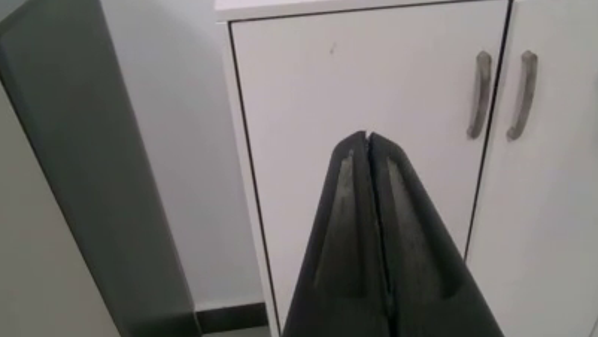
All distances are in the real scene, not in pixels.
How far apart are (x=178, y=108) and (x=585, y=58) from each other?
526 millimetres

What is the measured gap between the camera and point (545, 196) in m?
0.535

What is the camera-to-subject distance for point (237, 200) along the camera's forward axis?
2.700 feet

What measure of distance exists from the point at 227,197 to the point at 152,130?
166 millimetres

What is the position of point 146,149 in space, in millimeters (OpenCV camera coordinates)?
(-232, -28, 757)

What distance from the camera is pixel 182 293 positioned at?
0.894 metres

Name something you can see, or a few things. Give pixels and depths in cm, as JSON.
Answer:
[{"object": "cabinet", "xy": [360, 90], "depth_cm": 43.4}]

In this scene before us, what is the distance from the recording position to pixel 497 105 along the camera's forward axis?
45.6 centimetres

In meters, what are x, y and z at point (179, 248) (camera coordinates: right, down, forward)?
(-0.211, 0.143, 0.876)

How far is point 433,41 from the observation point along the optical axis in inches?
16.30

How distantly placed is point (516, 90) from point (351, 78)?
16.4 cm

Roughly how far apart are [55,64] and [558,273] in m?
0.641

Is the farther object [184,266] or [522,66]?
[184,266]

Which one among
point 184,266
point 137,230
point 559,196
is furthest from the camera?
point 184,266

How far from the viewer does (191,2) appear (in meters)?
0.634

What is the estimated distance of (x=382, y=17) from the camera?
39.8 cm

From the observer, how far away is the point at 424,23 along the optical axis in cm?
40.4

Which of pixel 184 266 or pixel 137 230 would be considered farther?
pixel 184 266
